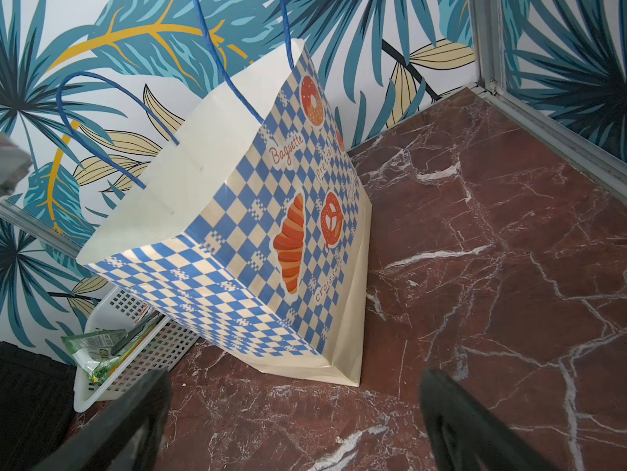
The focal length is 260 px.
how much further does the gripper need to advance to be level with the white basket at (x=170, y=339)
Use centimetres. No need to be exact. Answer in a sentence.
The axial distance from the jaws to the white basket at (x=170, y=339) is 27 cm.
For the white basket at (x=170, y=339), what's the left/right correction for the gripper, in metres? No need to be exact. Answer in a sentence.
Measured sideways from the fingers, the position of the white basket at (x=170, y=339) is 0.22 m to the left.
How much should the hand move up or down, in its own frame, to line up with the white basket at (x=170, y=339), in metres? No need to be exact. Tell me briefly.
The gripper should go 0.27 m down.
